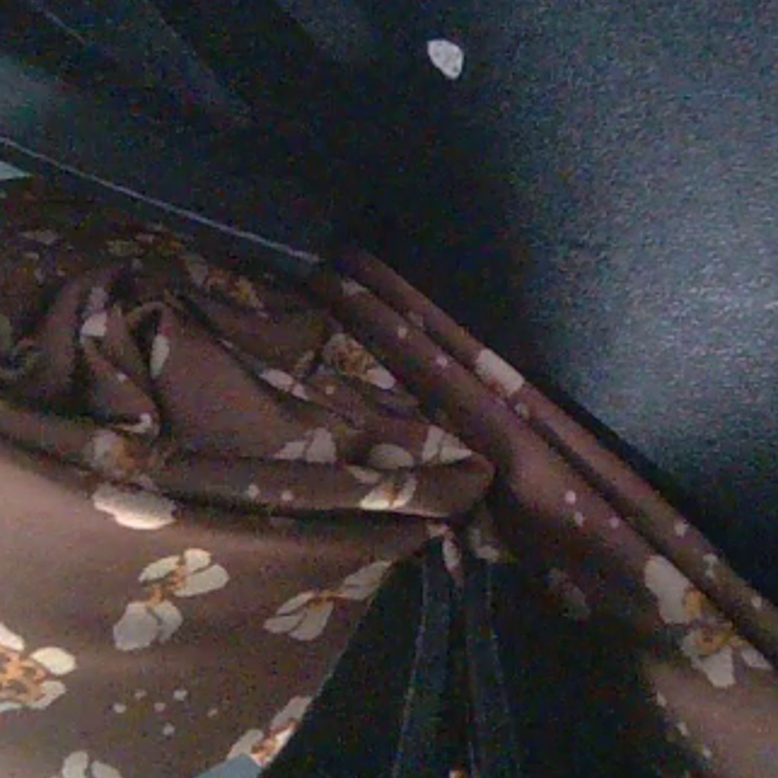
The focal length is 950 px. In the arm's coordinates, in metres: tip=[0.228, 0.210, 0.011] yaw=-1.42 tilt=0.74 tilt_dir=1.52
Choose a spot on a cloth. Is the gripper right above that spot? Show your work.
Cloth: at (122, 469)
Spot straight below the gripper: (513, 571)
Error right in the image ~ -0.015 m
Error up in the image ~ 0.021 m
Image right, in the arm's axes = (cos(yaw), sin(yaw)) = (cos(-1.42), sin(-1.42)) = (0.150, -0.989)
Image up, in the arm's axes = (-sin(yaw), cos(yaw)) = (0.989, 0.150)
Move = error right * image right + error up * image up = -0.015 * (0.150, -0.989) + 0.021 * (0.989, 0.150) = (0.019, 0.018) m
New position = tip + move = (0.228, 0.210) + (0.019, 0.018) = (0.247, 0.228) m
Length of the move = sqrt(0.019**2 + 0.018**2) = 0.026 m
Lined up (within 0.02 m)? 0.026 >= 0.02, so no
